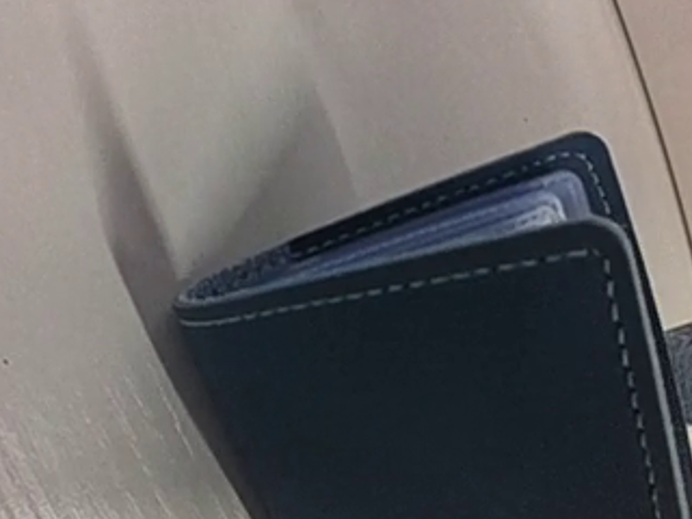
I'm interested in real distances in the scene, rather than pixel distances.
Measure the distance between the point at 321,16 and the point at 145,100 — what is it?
0.164ft

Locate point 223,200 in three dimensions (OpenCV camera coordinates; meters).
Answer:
(-0.022, -0.011, 0.133)

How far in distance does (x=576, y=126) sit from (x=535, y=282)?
16.3 centimetres

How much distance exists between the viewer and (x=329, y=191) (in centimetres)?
15.2

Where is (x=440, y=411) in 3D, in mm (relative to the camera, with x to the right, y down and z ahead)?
(13, 21, 99)

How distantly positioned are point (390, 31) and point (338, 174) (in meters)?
0.04

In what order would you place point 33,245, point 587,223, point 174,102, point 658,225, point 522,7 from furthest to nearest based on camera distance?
point 658,225 > point 522,7 > point 174,102 > point 33,245 > point 587,223

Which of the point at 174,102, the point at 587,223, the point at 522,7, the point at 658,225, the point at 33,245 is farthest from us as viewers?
the point at 658,225

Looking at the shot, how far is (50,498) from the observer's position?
10.4cm

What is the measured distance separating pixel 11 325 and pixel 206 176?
0.04 metres

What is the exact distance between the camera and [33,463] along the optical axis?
10.3cm

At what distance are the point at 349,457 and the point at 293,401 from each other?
1.2 centimetres

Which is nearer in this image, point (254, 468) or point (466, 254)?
point (466, 254)

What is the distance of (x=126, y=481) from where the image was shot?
11.3 cm

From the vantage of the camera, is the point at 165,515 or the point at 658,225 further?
the point at 658,225

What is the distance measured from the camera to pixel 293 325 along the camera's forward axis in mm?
107

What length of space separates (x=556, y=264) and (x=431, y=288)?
1.7cm

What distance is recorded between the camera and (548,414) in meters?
0.09

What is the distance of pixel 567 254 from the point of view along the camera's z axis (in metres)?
0.08

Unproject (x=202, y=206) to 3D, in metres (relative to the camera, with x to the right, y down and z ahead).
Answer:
(-0.026, -0.010, 0.130)

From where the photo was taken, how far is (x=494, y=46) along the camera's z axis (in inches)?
7.97

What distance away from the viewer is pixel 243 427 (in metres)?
0.12

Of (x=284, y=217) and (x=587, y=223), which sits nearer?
(x=587, y=223)
